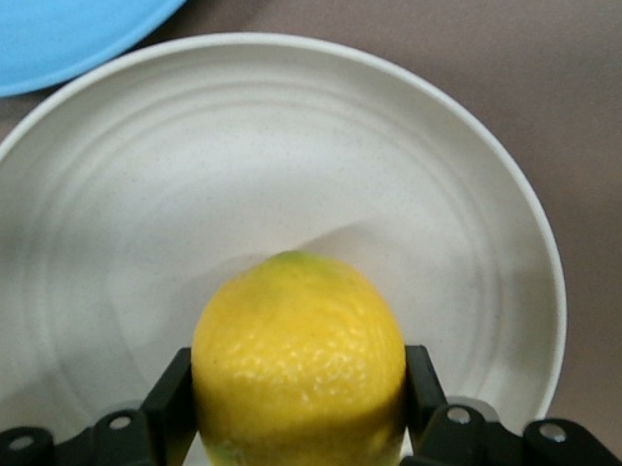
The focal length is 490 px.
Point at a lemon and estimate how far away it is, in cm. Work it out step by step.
Location: (300, 351)
Endpoints: (192, 369), (403, 369)
Span in the image = 403 − 192 = 211 px
Actual span ≈ 5.7 cm
Distance from the camera = focal length × actual span ÷ span in the image = 490 × 5.7 ÷ 211 = 13.2 cm
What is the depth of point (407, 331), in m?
0.166
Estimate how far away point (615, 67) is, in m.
0.153
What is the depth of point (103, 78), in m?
0.128
